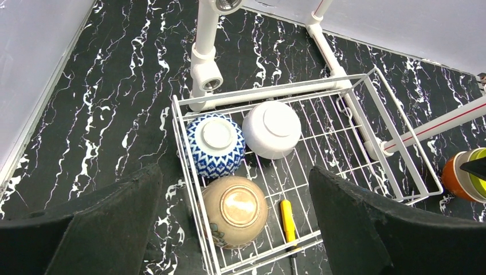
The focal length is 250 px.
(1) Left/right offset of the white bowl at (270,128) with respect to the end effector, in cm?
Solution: right 5.7 centimeters
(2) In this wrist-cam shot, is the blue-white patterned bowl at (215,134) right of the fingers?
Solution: no
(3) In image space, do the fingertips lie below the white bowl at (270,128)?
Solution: yes
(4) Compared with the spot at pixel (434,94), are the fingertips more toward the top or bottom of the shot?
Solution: bottom
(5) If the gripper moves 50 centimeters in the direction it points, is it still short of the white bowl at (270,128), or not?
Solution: no
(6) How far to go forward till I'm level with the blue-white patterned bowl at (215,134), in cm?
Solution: 17.2 centimeters
